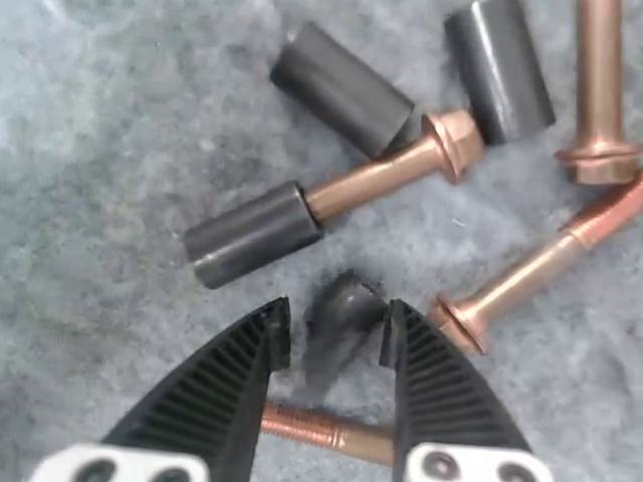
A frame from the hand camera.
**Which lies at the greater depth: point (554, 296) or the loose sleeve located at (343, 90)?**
Looks like point (554, 296).

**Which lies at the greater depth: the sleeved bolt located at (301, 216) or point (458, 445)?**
Looks like the sleeved bolt located at (301, 216).

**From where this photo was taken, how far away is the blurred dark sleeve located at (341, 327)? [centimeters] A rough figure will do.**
14 centimeters.

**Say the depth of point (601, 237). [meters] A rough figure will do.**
Its depth is about 0.13 meters.

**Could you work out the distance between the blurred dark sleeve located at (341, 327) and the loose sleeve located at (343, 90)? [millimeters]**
They're about 67 millimeters apart.

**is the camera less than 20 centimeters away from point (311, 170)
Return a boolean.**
true

